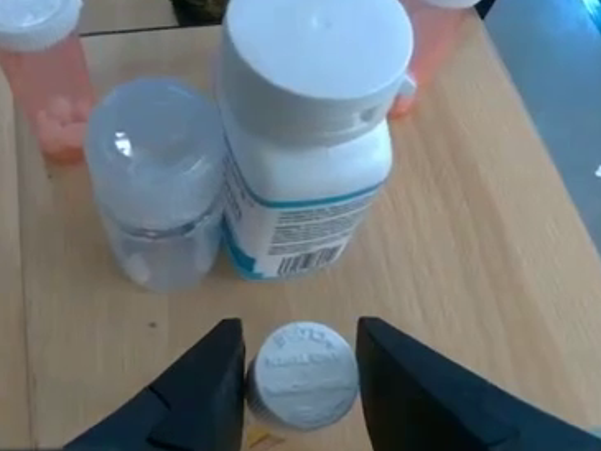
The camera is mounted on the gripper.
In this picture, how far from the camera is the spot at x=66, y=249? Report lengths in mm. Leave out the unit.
164
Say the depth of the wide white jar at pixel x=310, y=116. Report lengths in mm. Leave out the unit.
107
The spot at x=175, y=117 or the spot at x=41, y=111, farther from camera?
spot at x=41, y=111
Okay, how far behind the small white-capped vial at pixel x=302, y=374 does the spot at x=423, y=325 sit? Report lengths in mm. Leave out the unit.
87
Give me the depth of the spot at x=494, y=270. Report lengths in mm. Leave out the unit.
191
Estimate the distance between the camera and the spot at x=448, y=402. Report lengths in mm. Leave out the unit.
70
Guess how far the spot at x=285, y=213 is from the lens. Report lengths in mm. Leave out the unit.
128
